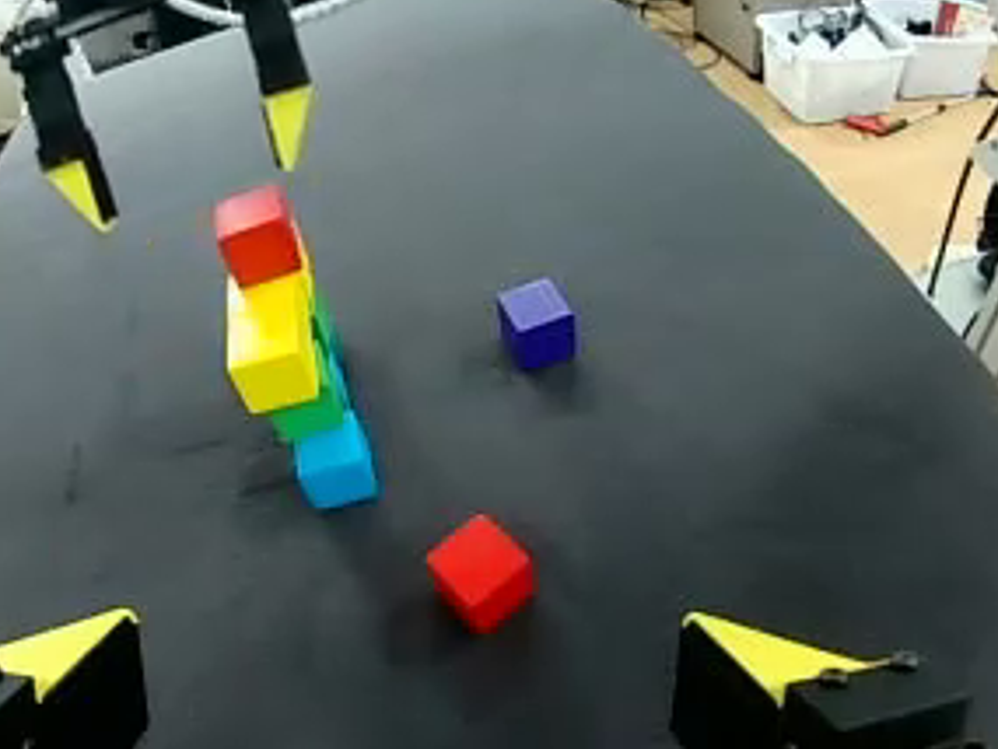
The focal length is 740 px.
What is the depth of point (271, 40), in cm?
28.7
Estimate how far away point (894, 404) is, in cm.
31.1
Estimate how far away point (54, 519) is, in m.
0.365
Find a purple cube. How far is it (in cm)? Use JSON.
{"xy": [537, 320], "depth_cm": 35.6}
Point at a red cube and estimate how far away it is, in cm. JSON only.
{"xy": [484, 575], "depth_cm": 27.2}
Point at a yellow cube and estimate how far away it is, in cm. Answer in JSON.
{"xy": [267, 320], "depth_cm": 30.3}
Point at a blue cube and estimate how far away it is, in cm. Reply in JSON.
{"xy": [337, 470], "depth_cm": 32.2}
